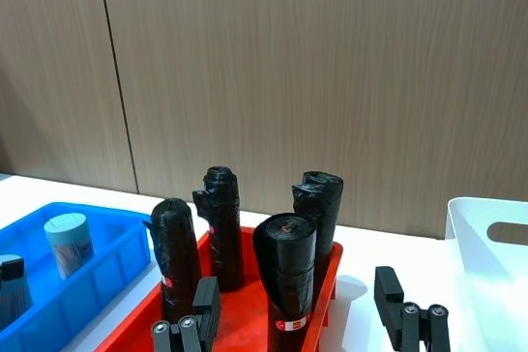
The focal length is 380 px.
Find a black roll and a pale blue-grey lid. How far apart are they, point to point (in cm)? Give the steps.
Black roll: pixel (216, 202), depth ~ 44.1 cm
Pale blue-grey lid: pixel (68, 228), depth ~ 47.9 cm
Gap across the image ~ 19.9 cm
Depth gap = 47.9 - 44.1 = 3.8 cm
Distance = sqrt(gap across the image**2 + depth gap**2) = sqrt(19.9**2 + 3.8**2) = 20.3 cm
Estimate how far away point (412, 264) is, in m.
0.544
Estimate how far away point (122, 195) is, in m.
0.764
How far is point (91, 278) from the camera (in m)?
0.436
